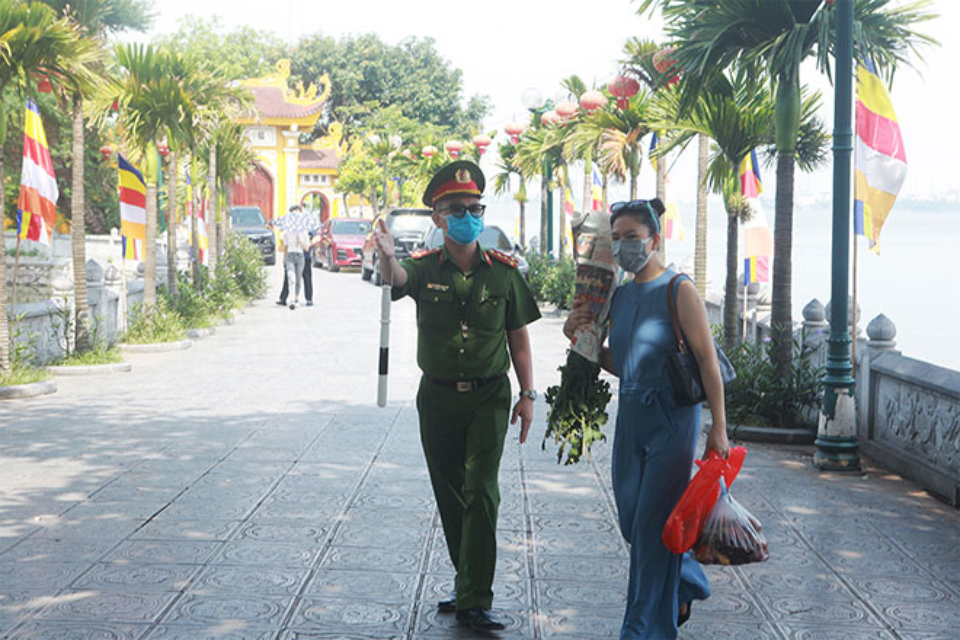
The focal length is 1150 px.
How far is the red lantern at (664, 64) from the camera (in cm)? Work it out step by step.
Edge pixels: (661, 48), (670, 85)
Physical span ≈ 35.4 cm
Span in the image = sqrt((670 - 661)^2 + (85 - 48)^2) = 38 px
Depth = focal length * physical span / span in the image = 1150 * 35.4 / 38 = 1071.3 cm
